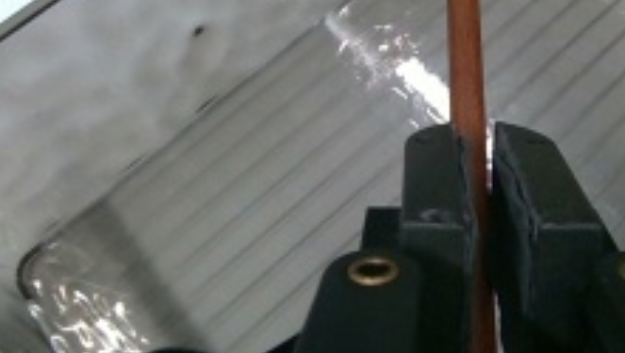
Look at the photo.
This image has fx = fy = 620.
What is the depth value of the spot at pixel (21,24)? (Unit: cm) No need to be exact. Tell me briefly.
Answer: From the lens, the spot at pixel (21,24) is about 15 centimetres away.
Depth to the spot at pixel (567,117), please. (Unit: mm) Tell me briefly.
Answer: The distance from the camera to the spot at pixel (567,117) is 186 millimetres.
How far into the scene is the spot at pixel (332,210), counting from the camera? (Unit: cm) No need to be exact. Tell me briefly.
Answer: The distance between the lens and the spot at pixel (332,210) is 20 centimetres.
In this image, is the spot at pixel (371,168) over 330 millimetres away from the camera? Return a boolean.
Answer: false
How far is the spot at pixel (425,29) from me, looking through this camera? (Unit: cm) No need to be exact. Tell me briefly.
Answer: The estimated depth of the spot at pixel (425,29) from the camera is 21 centimetres.
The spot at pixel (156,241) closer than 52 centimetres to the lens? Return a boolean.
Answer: true
